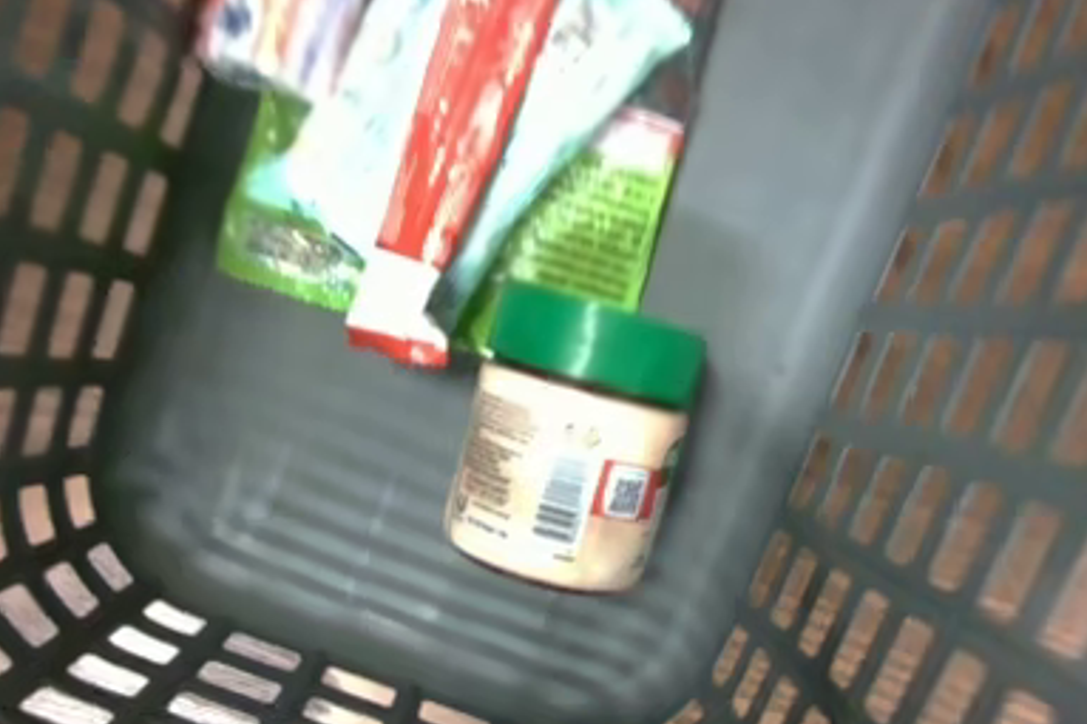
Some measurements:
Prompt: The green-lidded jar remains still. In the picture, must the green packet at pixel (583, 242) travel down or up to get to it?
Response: down

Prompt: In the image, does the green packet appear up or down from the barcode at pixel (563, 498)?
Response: up

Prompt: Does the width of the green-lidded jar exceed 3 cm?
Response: Yep.

